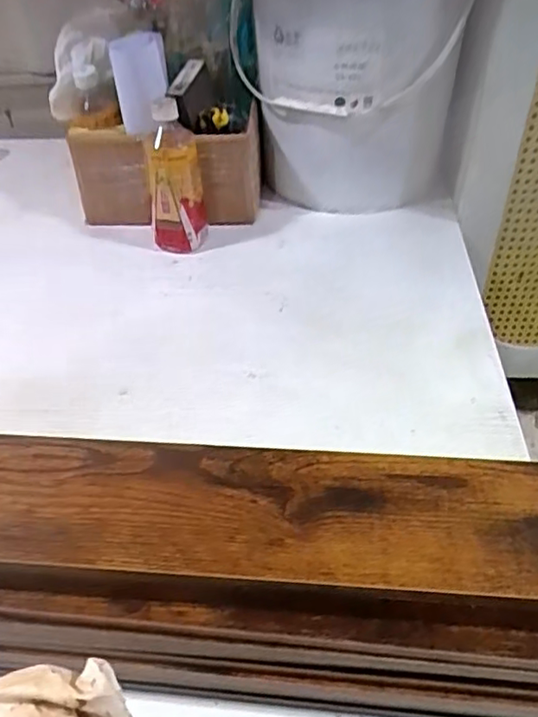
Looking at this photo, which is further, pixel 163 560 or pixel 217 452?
pixel 217 452

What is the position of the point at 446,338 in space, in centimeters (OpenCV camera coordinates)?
(20.4, -2.1, 72.0)

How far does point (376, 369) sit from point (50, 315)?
0.404 metres

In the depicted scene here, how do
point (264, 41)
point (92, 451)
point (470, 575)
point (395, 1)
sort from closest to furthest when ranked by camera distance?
point (470, 575)
point (92, 451)
point (395, 1)
point (264, 41)

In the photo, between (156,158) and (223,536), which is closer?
(223,536)

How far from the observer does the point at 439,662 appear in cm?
35.0

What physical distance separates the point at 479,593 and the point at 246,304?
0.491 metres

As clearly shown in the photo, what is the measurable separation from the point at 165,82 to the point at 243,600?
2.381 feet

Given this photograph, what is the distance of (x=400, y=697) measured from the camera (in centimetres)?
38.2

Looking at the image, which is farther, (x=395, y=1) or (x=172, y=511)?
(x=395, y=1)

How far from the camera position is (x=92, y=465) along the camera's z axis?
0.410 m

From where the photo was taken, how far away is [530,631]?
35.0cm

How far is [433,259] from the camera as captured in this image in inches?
33.32

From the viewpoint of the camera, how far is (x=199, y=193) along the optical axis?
33.21 inches

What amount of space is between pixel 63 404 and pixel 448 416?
0.400m

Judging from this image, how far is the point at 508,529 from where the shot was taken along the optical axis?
36.3 cm

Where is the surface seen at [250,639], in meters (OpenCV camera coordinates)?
(-0.011, 0.170, 0.358)

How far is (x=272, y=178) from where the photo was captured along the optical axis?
3.152ft

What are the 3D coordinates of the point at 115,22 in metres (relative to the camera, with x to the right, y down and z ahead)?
(-0.231, -0.500, 0.995)

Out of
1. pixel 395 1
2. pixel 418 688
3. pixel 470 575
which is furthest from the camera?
pixel 395 1

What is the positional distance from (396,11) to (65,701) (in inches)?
30.80

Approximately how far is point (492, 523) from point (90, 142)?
28.86 inches

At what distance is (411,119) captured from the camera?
838mm
